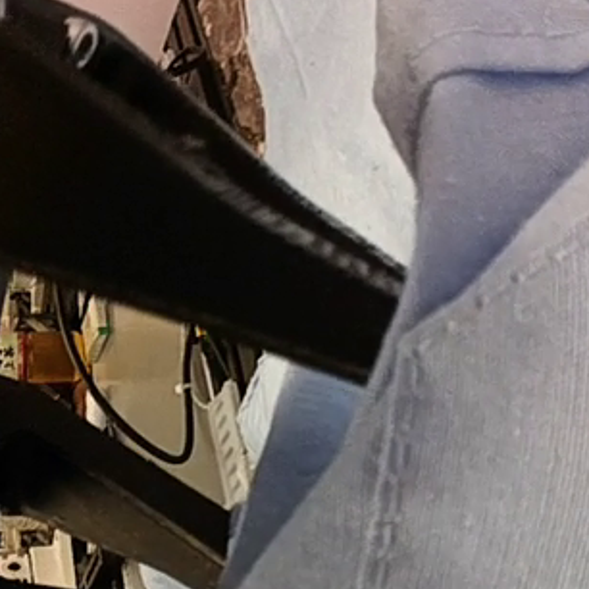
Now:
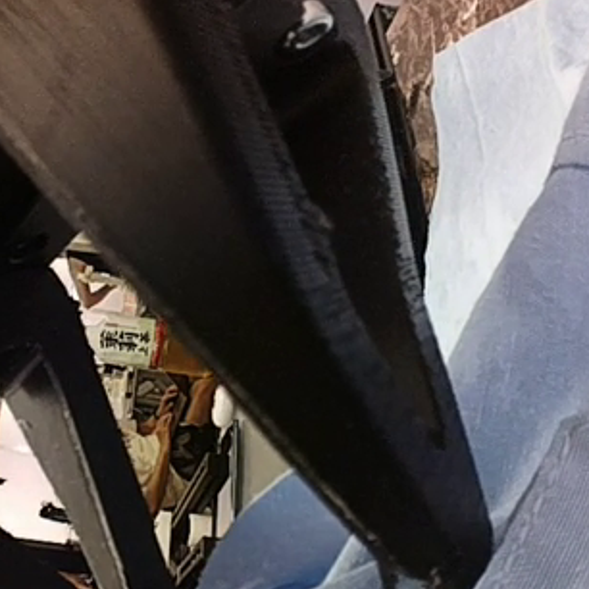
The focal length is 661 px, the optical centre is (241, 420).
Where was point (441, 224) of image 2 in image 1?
[279, 169]
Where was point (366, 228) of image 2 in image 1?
moved
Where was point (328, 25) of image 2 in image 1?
moved
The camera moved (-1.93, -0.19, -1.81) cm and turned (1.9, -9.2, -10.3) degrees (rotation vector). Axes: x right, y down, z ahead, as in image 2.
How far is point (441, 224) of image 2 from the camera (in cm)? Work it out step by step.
Match in image 1: (279, 169)
Lens distortion: too large to triangulate
Depth by eye ≈ 33.8 cm
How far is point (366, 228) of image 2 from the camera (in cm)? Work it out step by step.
Match in image 1: it moved, so can't triangulate
Depth by eye ≈ 7.1 cm
